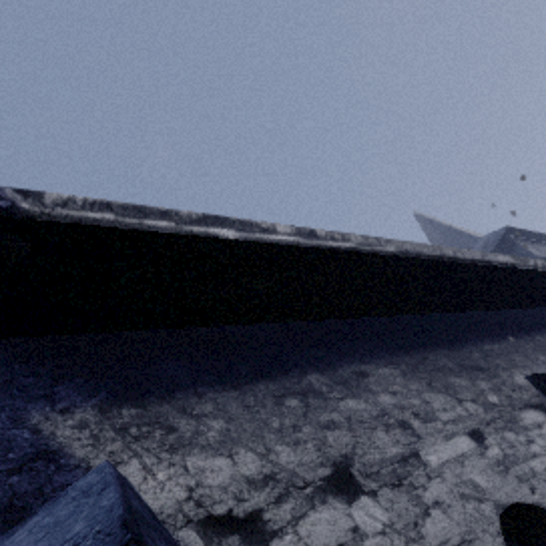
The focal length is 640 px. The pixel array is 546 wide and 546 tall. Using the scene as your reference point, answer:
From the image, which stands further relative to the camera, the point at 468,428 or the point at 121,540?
the point at 468,428

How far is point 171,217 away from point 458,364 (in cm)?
264

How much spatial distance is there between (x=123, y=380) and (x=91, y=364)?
16 centimetres

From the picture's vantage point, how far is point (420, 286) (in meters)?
4.85

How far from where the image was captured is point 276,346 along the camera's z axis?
3.88m

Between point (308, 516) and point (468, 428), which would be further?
point (468, 428)

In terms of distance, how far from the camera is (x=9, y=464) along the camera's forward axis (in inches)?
92.9

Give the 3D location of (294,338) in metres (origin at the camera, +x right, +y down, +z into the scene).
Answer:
(0.14, 0.43, 4.06)

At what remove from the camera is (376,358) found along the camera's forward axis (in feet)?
14.0

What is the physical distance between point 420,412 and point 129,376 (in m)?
1.79

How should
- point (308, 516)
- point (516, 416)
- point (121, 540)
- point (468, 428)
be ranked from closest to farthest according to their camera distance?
1. point (121, 540)
2. point (308, 516)
3. point (468, 428)
4. point (516, 416)

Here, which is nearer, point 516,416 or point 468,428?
point 468,428

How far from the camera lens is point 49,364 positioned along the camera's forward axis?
2.96 metres

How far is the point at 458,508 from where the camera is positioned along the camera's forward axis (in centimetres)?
308

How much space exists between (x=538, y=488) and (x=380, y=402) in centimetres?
111

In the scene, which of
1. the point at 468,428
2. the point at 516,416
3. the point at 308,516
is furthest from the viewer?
the point at 516,416

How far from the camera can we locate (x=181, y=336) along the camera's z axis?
358cm

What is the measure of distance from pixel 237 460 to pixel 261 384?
2.24 feet

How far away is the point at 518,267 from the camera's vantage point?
563 cm

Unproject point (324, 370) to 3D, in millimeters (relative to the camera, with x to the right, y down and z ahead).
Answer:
(317, 603, 3846)

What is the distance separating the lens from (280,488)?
9.00ft

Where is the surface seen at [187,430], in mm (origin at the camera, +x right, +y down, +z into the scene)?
(-378, 722, 2883)

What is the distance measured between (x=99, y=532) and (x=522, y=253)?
24386mm
